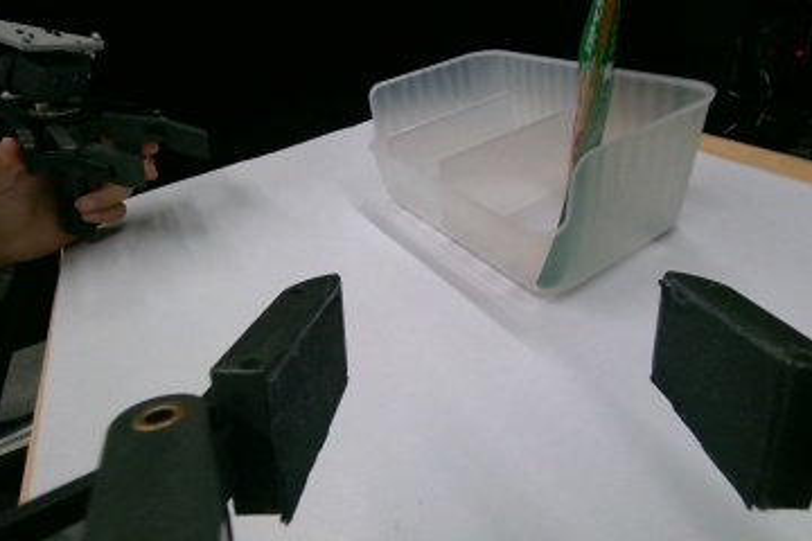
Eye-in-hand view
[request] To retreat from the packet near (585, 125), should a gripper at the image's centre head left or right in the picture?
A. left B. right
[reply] A. left
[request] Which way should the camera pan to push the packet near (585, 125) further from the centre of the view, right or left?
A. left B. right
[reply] A. left
